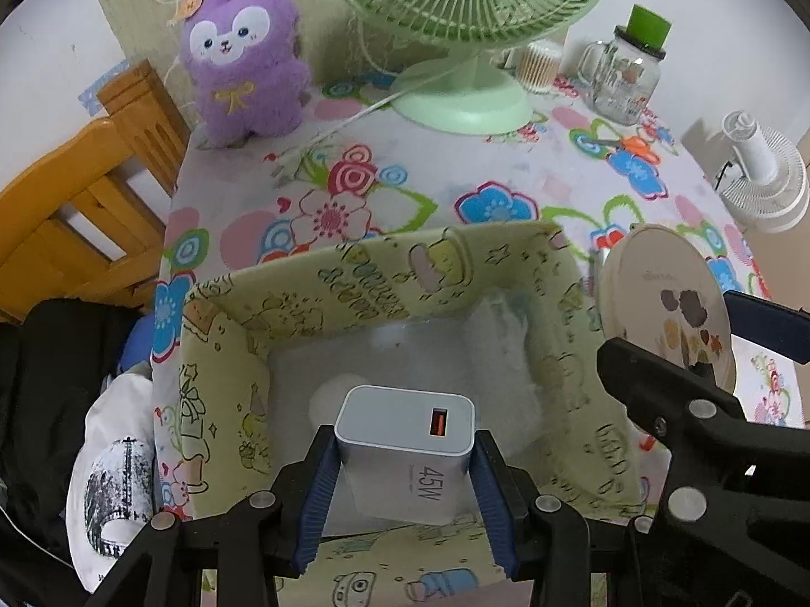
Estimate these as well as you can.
(1) Width of the white charger please. Measure in cm. Tell me briefly.
Solution: The real width of the white charger is roughly 4.2 centimetres.
(2) How far back from the lens is the yellow-green fabric box (cm)? Tell me briefly.
Solution: The yellow-green fabric box is at a depth of 15.6 centimetres.
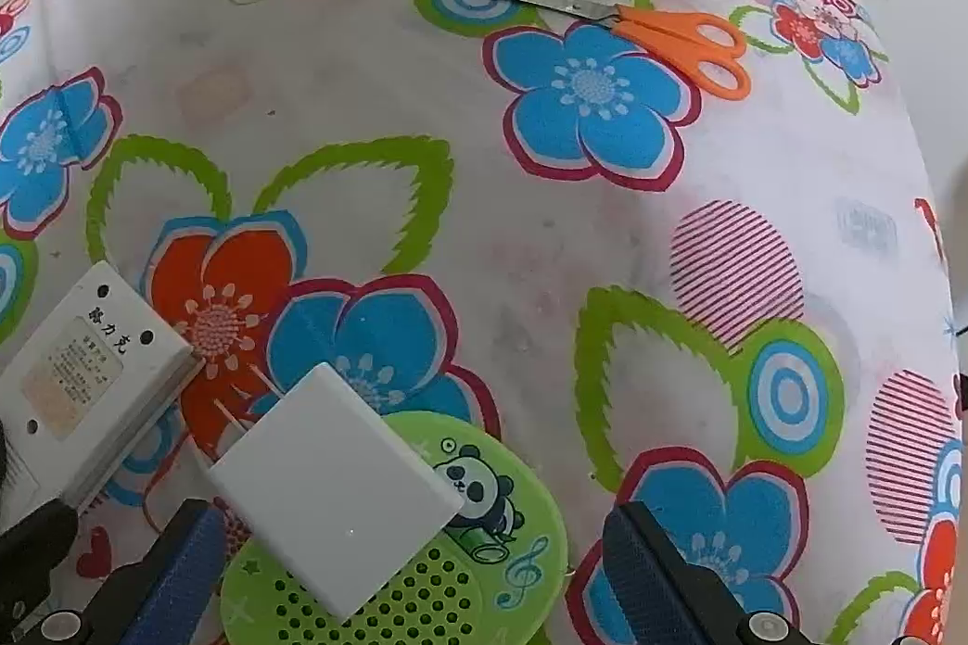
(3) Width of the white plug adapter please. Measure in cm. Tell me briefly.
Solution: The real width of the white plug adapter is roughly 4.5 centimetres.
(4) How far back from the lens is the white plug adapter (cm)? Tell me briefly.
Solution: The white plug adapter is at a depth of 12.0 centimetres.
